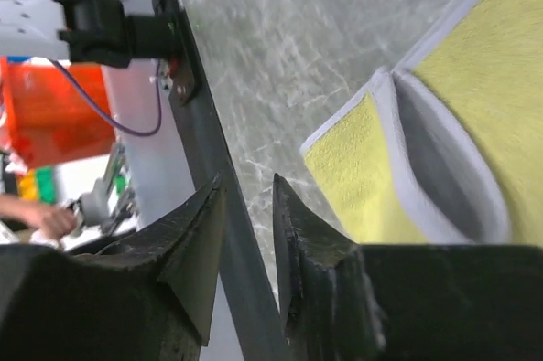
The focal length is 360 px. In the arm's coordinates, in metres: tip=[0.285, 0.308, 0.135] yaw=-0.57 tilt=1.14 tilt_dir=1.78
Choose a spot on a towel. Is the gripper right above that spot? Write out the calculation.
Towel: at (458, 177)
Spot straight below the gripper: (397, 156)
Error right in the image ≈ 0.021 m
Error up in the image ≈ -0.010 m
Image right, in the arm's axes = (cos(yaw), sin(yaw)) = (cos(-0.57), sin(-0.57)) = (0.842, -0.540)
Image up, in the arm's axes = (-sin(yaw), cos(yaw)) = (0.540, 0.842)
Move = error right × image right + error up × image up = 0.021 × (0.842, -0.540) + (-0.010) × (0.540, 0.842) = (0.012, -0.020) m
New position = tip + move = (0.285, 0.308) + (0.012, -0.020) = (0.297, 0.288) m
Distance to move = √(0.012² + (-0.020)²) = 0.023 m
Lined up (within 0.02 m)? 0.023 ≥ 0.02, so no
